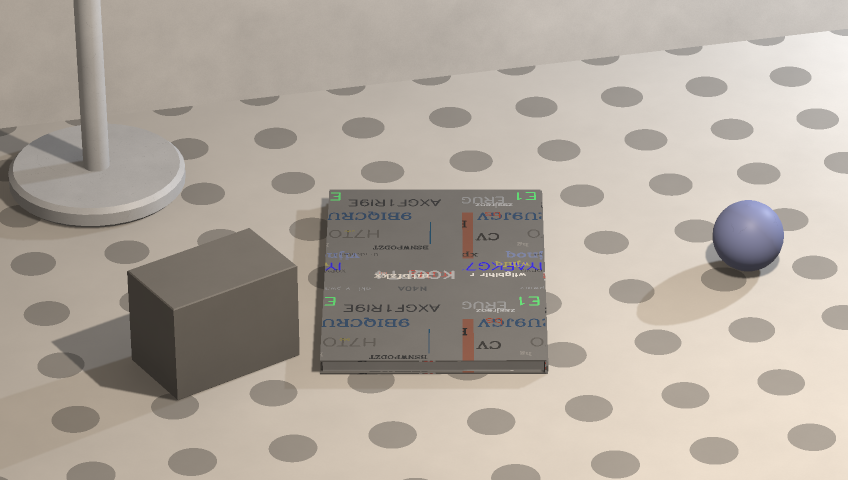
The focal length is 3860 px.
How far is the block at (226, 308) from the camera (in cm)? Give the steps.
Physical span ≈ 10.3 cm
Edges: (131, 342), (297, 284)
Apparent span = √((297 − 131)² + (342 − 284)²) = 176 px
Depth = focal length × physical span ÷ apparent span = 3860 × 10.3 ÷ 176 = 225.9 cm
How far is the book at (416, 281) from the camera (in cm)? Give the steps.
Physical span ≈ 13.1 cm
Edges: (324, 281), (544, 281)
Apparent span = 544 − 324 = 220 px
Depth = focal length × physical span ÷ apparent span = 3860 × 13.1 ÷ 220 = 229.8 cm
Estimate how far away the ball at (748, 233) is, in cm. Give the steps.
Physical span ≈ 4.2 cm
Edges: (748, 200), (748, 271)
Apparent span = 271 − 200 = 71 px
Depth = focal length × physical span ÷ apparent span = 3860 × 4.2 ÷ 71 = 228.3 cm
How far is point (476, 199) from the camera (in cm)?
237.7
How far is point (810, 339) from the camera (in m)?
2.258
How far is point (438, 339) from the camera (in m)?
2.243
